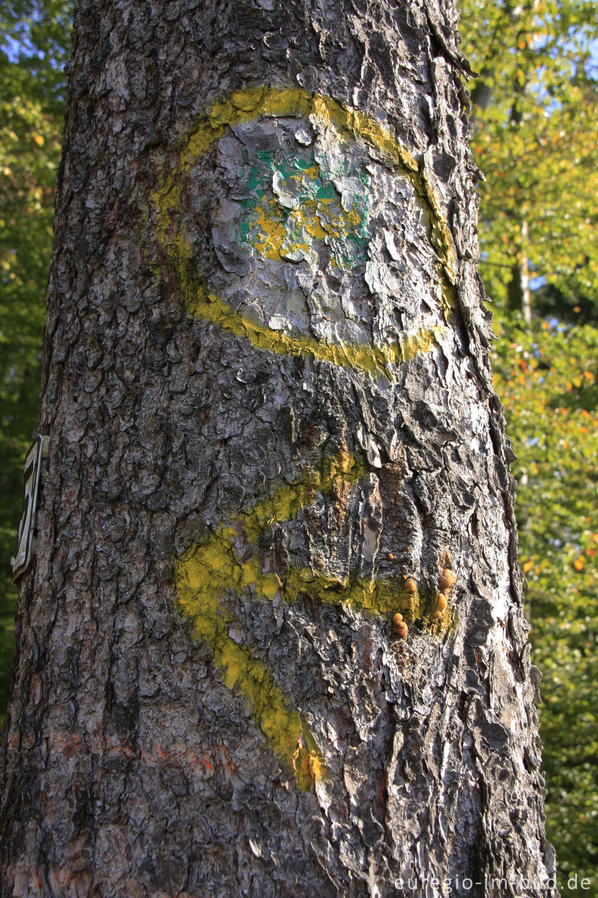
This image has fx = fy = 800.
Find the depth of the metal tag on trunk. Report lengths in centimeters.
approximately 60.5 cm

Along its longest axis, how long is the metal tag on trunk? Report lengths in centimeters.
approximately 11.0 cm

